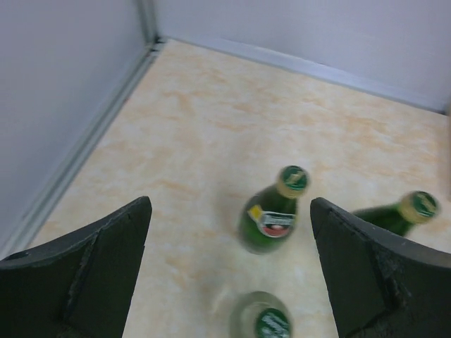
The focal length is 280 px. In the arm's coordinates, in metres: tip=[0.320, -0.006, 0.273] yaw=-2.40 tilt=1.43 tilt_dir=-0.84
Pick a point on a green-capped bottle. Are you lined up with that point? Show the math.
Green-capped bottle: at (258, 316)
Going straight down, the gripper lands at: (218, 284)
Offset right in the picture ≈ 0.027 m
Offset up in the picture ≈ -0.048 m
Picture right, in the arm's axes = (cos(yaw), sin(yaw)) = (cos(-2.40), sin(-2.40)) = (-0.737, -0.675)
Picture up, in the arm's axes = (-sin(yaw), cos(yaw)) = (0.675, -0.737)
Move = offset right × picture right + offset up × picture up = 0.027 × (-0.737, -0.675) + (-0.048) × (0.675, -0.737) = (-0.052, 0.017) m
Goal = tip + move = (0.320, -0.006) + (-0.052, 0.017) = (0.268, 0.011) m
Length of the move = √((-0.052)² + 0.017²) = 0.055 m
Lined up (within 0.02 m)? 0.055 ≥ 0.02, so no
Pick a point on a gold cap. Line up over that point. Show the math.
Gold cap: at (293, 181)
Going straight down, the gripper lands at: (218, 284)
Offset right in the picture ≈ 0.058 m
Offset up in the picture ≈ 0.054 m
Picture right, in the arm's axes = (cos(yaw), sin(yaw)) = (cos(-2.40), sin(-2.40)) = (-0.737, -0.675)
Picture up, in the arm's axes = (-sin(yaw), cos(yaw)) = (0.675, -0.737)
Move = offset right × picture right + offset up × picture up = 0.058 × (-0.737, -0.675) + 0.054 × (0.675, -0.737) = (-0.006, -0.079) m
Goal = tip + move = (0.320, -0.006) + (-0.006, -0.079) = (0.314, -0.085) m
Length of the move = √((-0.006)² + (-0.079)²) = 0.079 m
Lined up to begin with (within 0.02 m)? 0.079 ≥ 0.02, so no
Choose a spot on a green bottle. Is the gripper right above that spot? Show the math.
Green bottle: at (268, 215)
Going straight down, the gripper lands at: (218, 284)
Offset right in the picture ≈ 0.046 m
Offset up in the picture ≈ 0.047 m
Picture right, in the arm's axes = (cos(yaw), sin(yaw)) = (cos(-2.40), sin(-2.40)) = (-0.737, -0.675)
Picture up, in the arm's axes = (-sin(yaw), cos(yaw)) = (0.675, -0.737)
Move = offset right × picture right + offset up × picture up = 0.046 × (-0.737, -0.675) + 0.047 × (0.675, -0.737) = (-0.002, -0.066) m
Goal = tip + move = (0.320, -0.006) + (-0.002, -0.066) = (0.318, -0.072) m
Length of the move = √((-0.002)² + (-0.066)²) = 0.066 m
Lined up (within 0.02 m)? 0.066 ≥ 0.02, so no
